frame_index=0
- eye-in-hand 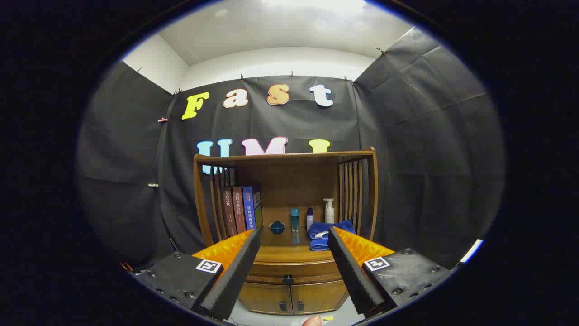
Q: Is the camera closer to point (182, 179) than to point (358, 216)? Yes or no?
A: no
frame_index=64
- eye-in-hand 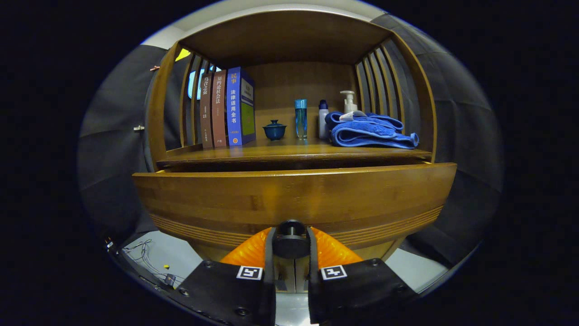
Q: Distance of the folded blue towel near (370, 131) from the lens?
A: The camera is 0.236 metres from the folded blue towel near (370, 131).
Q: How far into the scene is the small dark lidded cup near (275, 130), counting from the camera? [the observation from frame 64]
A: Roughly 0.429 metres from the viewpoint.
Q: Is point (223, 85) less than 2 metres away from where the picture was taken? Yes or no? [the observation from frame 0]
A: yes
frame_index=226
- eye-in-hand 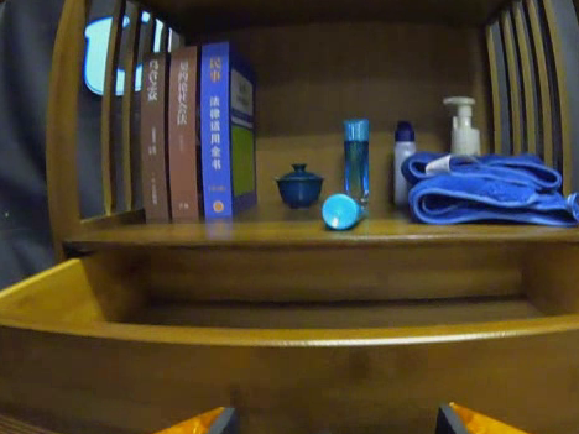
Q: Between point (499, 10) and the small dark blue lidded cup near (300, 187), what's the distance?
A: Estimated: 0.461 metres.
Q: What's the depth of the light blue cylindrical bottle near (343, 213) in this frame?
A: 0.357 metres, roughly.
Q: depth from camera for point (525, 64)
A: About 0.456 metres.
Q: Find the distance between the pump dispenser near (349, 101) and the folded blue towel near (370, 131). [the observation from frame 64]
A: Close to 0.237 metres.
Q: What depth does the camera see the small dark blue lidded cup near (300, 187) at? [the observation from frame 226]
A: Around 0.579 metres.
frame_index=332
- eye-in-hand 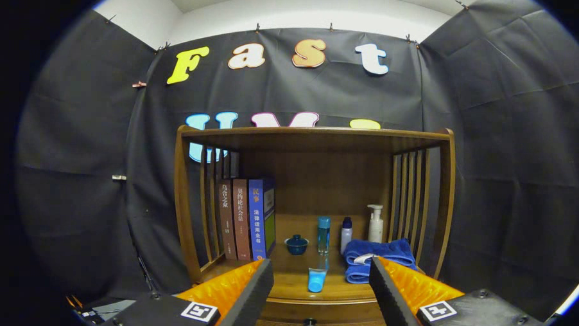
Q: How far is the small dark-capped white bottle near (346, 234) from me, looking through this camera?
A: About 0.570 metres.
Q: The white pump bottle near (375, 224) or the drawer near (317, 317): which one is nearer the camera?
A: Should be the drawer.
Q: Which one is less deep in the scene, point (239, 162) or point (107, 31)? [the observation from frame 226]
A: Point (239, 162) is nearer.
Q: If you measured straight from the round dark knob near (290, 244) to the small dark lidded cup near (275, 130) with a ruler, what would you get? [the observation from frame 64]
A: roughly 0.385 metres
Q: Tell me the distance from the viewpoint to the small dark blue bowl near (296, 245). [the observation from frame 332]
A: It's about 0.593 metres away.
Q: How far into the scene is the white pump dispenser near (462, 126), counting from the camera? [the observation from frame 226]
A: It's about 0.541 metres away.
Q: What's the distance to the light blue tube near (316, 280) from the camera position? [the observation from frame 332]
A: 0.418 metres.
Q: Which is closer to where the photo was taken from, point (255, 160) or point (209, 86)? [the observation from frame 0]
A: point (255, 160)
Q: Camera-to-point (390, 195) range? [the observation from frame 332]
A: The depth is 0.648 metres.
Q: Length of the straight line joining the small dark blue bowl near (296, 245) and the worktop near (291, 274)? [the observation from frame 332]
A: That's roughly 0.137 metres.
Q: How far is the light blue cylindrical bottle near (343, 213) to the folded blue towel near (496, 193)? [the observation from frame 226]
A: I'd say 0.149 metres.
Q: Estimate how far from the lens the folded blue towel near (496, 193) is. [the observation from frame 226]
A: About 0.347 metres from the camera.
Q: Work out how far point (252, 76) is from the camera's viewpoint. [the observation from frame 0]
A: Somewhere near 1.325 metres.
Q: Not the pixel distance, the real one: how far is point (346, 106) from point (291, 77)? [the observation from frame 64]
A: Close to 0.249 metres.
